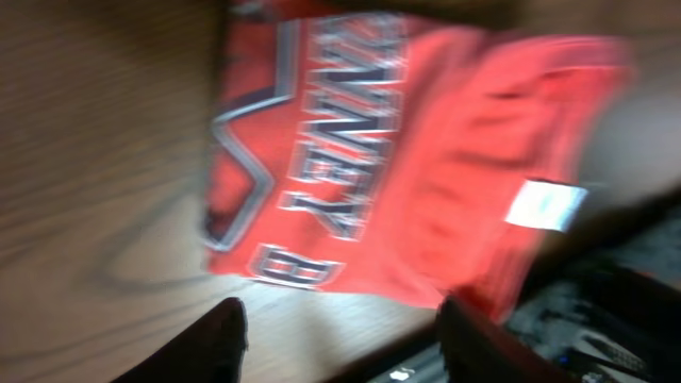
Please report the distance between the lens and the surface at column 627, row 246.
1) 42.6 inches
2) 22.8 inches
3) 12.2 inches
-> 3
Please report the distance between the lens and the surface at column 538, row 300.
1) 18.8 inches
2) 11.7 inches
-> 2
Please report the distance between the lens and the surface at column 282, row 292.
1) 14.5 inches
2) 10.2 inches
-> 2
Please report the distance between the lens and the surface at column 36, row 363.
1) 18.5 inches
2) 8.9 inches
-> 2
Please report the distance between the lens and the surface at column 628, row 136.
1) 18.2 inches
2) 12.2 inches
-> 2
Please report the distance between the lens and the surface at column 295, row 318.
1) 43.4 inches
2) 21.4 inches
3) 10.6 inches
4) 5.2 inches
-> 3
